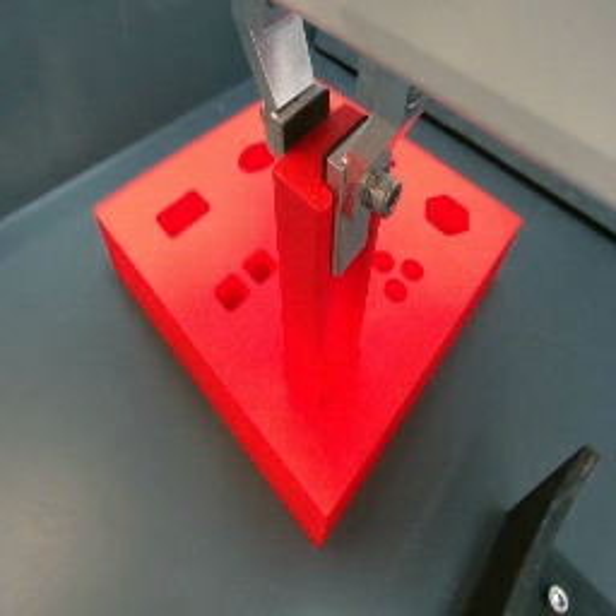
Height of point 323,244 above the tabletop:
13.9 centimeters
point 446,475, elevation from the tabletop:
0.0 centimeters
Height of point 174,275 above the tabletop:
4.9 centimeters
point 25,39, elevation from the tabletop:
8.7 centimeters
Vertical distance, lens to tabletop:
23.0 centimeters
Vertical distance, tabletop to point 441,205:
4.3 centimeters
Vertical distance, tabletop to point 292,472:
4.9 centimeters
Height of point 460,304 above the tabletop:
4.9 centimeters
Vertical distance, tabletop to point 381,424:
4.9 centimeters
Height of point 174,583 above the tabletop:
0.0 centimeters
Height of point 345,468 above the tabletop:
4.9 centimeters
